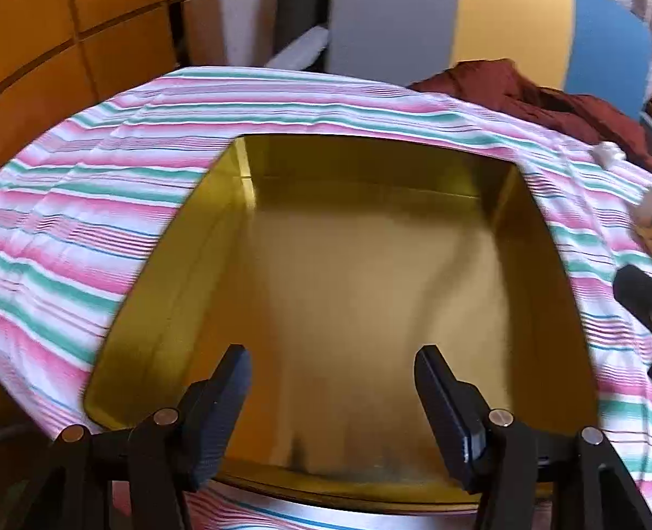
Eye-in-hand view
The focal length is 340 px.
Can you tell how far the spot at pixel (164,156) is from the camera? About 361 mm from the camera.
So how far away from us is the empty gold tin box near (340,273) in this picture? It's 248 mm away.
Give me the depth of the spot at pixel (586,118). Roughly 480 mm from the viewpoint.
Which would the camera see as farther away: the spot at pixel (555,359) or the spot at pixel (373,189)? The spot at pixel (373,189) sits farther back.
